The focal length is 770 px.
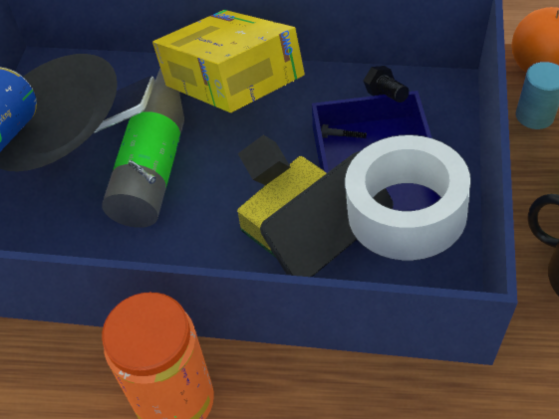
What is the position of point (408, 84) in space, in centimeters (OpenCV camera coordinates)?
(15.6, -15.3, 94.2)

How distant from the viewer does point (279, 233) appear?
2.341 feet

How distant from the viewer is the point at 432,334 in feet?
2.272

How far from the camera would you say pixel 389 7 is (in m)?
0.892

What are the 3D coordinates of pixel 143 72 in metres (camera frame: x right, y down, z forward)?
(-0.172, -0.174, 0.980)

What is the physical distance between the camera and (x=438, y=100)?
0.924 metres

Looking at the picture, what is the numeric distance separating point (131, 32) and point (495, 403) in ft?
2.031

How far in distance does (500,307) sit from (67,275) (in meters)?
0.378

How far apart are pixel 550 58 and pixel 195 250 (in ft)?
1.506

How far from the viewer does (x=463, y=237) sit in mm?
808

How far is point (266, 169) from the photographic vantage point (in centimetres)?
77.7

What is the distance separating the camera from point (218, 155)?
35.11 inches

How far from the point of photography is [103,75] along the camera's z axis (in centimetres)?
81.7

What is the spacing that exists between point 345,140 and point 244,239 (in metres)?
0.173

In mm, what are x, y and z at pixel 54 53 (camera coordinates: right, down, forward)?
(-295, -205, 1010)

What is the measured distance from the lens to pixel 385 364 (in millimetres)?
732

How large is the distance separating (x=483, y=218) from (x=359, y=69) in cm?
26.7
